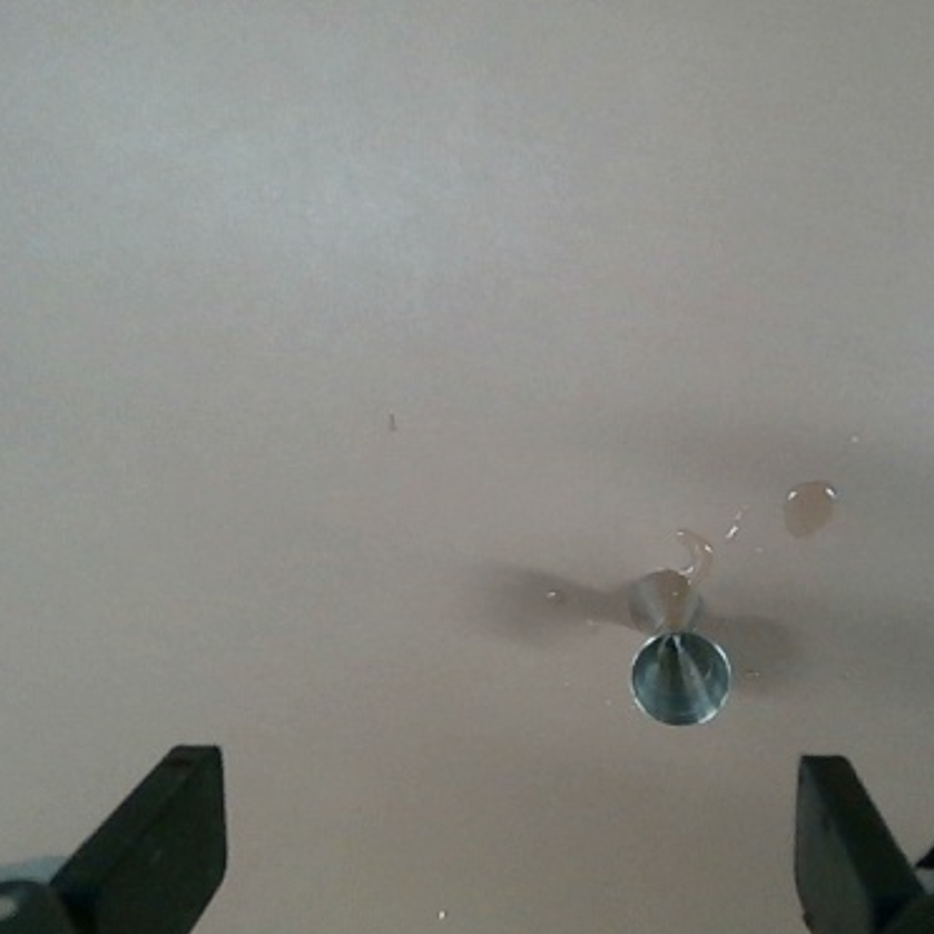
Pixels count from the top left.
Measured left/right from the fingertips, the metal jigger seen at (x=679, y=669) sits 62 mm to the right.
The camera sees the metal jigger seen at (x=679, y=669) at a depth of 478 mm.
